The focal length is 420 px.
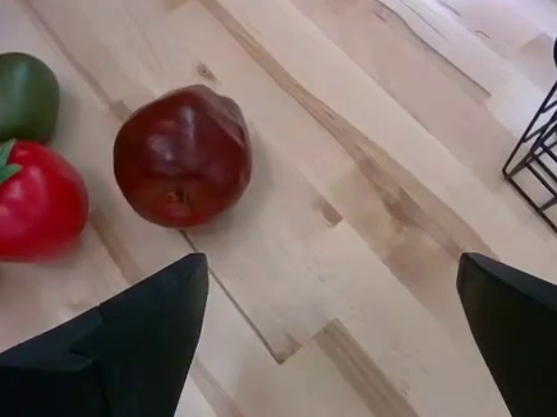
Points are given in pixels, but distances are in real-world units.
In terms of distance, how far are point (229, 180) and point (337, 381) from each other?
0.425ft

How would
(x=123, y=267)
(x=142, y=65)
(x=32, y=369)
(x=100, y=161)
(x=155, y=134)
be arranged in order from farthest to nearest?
(x=142, y=65), (x=100, y=161), (x=123, y=267), (x=155, y=134), (x=32, y=369)

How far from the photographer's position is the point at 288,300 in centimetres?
25.3

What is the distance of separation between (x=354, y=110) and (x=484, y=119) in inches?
3.62

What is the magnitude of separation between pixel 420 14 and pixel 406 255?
0.195 m

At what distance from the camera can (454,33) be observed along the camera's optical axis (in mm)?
308

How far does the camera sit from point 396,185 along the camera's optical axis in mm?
272

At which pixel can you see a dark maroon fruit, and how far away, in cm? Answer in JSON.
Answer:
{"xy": [182, 154], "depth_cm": 21.3}

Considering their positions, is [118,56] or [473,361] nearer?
[473,361]

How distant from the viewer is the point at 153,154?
0.213 metres

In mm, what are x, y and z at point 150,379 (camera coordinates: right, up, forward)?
(-23, -31, 76)

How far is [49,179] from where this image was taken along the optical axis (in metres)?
0.232

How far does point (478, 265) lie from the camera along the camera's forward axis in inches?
3.68

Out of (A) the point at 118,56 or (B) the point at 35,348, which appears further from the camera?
(A) the point at 118,56

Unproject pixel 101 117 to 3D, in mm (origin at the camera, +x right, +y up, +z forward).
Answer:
(-128, 66, 308)

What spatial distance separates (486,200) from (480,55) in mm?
118

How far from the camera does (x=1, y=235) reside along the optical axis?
221 millimetres

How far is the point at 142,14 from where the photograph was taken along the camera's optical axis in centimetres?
33.9
